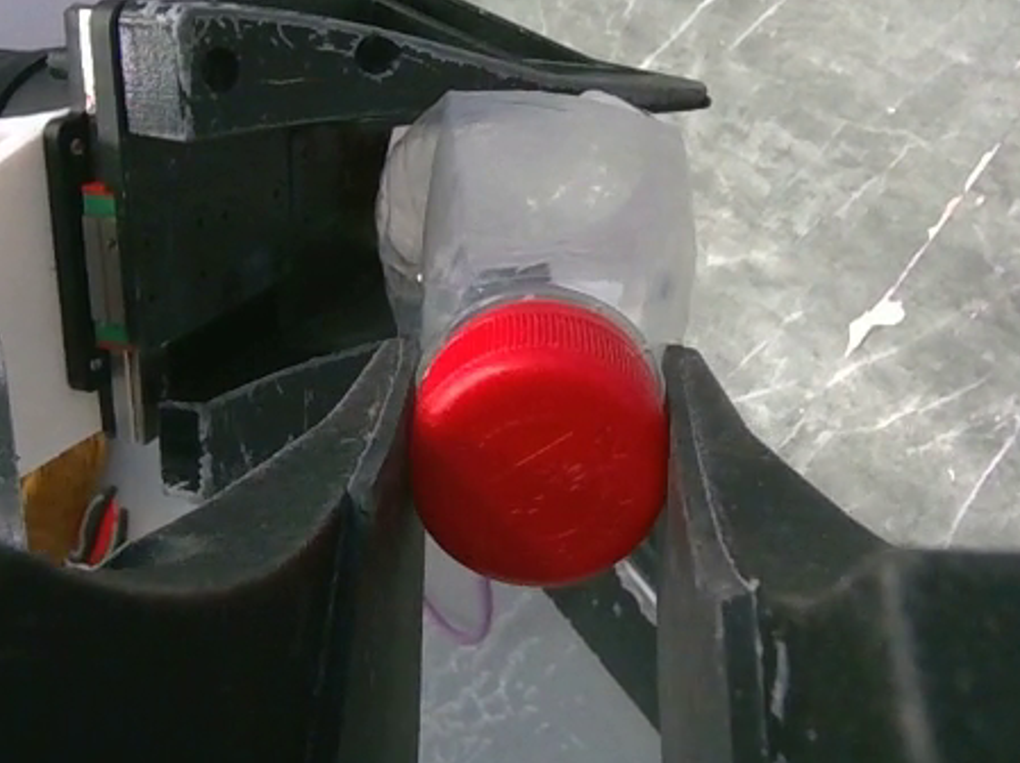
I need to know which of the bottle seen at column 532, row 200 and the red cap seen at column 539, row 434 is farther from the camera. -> It would be the bottle.
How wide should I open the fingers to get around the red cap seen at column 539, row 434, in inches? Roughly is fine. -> Looks like 1 in.
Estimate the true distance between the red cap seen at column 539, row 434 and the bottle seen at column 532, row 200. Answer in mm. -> They're about 57 mm apart.
